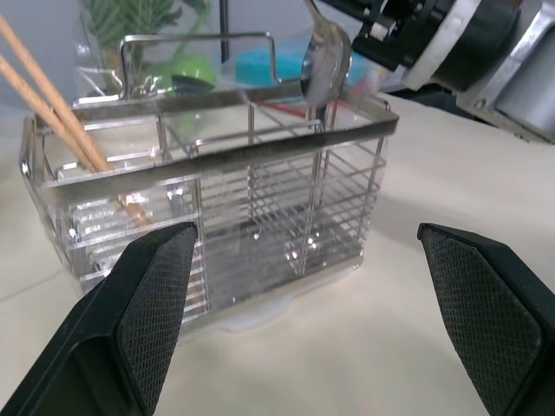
Depth to the point at (246, 133), please. In cm, please. Answer in JSON. -> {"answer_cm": 25.7}
What is the depth separation between the point at (284, 191) and the point at (88, 31), the farther of the two, in cm? Answer in JSON. -> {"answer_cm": 12.8}
What is the depth value of the point at (160, 57), in cm? Answer in JSON. -> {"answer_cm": 42.1}
Taking depth into account, what's the distance between the point at (246, 133) and the point at (88, 31), in cm? Answer in JSON. -> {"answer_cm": 24.1}
what is distance between the point at (284, 191) and the point at (512, 69)
In cm, please. Answer in JSON. -> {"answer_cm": 14.0}
